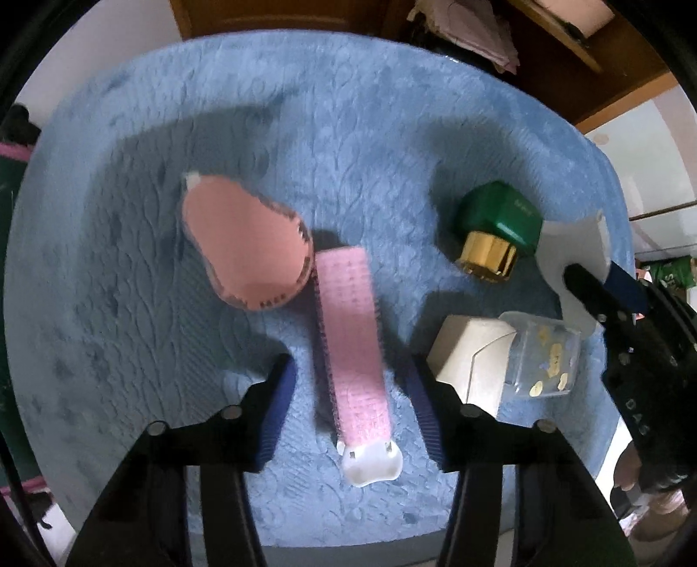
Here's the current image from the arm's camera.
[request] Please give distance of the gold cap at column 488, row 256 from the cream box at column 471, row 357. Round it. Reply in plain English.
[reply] The distance of the gold cap at column 488, row 256 from the cream box at column 471, row 357 is about 0.05 metres.
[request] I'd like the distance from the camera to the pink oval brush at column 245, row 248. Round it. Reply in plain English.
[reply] Along the camera's viewing axis, the pink oval brush at column 245, row 248 is 0.10 metres out.
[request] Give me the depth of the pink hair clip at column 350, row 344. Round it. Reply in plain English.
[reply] Relative to the camera, the pink hair clip at column 350, row 344 sits at a depth of 0.10 metres.
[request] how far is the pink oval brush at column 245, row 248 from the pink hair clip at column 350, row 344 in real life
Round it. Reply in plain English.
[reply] The real-world distance between the pink hair clip at column 350, row 344 and the pink oval brush at column 245, row 248 is approximately 0.06 metres.
